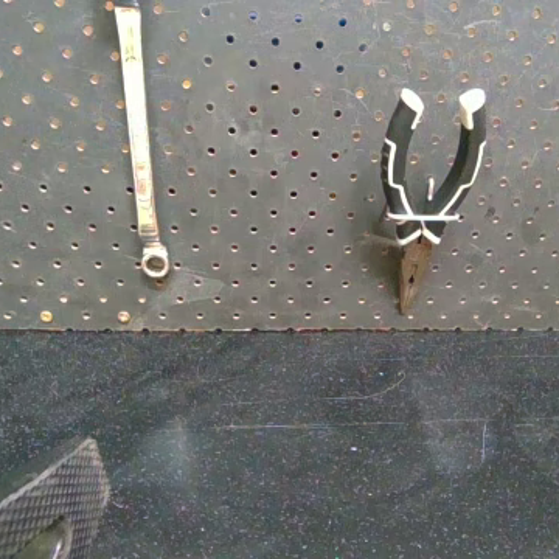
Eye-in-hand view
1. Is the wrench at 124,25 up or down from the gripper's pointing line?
It's up.
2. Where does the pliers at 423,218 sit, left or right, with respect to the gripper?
That's right.
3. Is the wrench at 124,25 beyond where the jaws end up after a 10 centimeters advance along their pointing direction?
yes
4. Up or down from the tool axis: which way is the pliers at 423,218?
Move the gripper down.
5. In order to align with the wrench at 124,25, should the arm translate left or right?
Left, judging by the image.
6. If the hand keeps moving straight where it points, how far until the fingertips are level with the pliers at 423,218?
8.9 inches ahead.
